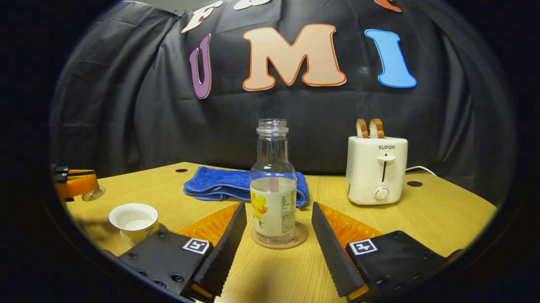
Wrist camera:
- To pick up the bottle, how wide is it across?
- Around 5.4 centimeters.
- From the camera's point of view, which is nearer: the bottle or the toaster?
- The bottle.
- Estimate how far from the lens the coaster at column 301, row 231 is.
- Around 21.9 centimeters.
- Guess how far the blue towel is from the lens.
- Around 33.4 centimeters.
